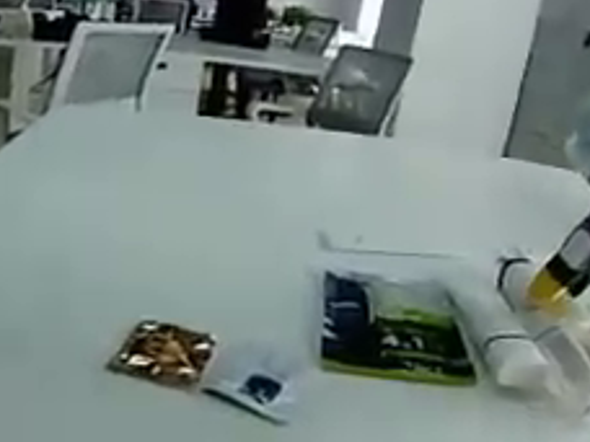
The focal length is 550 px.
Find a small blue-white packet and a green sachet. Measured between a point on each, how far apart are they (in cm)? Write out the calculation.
Small blue-white packet: at (254, 381), depth ≈ 34.8 cm
Green sachet: at (397, 329), depth ≈ 44.4 cm
Gap across the image ≈ 10.0 cm
Depth gap = 44.4 − 34.8 = 9.6 cm
Distance = √(gap across the image² + depth gap²) = √(10.0² + 9.6²) = 13.9 cm
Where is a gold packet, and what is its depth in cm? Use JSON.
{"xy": [161, 355], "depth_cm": 34.8}
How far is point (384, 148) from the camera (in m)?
1.08
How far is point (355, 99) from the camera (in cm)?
228.4
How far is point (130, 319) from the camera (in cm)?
38.0
